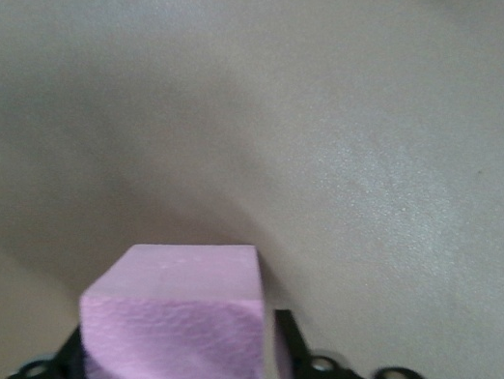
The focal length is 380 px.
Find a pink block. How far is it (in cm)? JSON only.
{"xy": [172, 319], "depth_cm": 11.5}
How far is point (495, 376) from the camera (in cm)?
17.2
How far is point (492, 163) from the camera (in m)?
0.160
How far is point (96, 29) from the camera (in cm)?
16.8
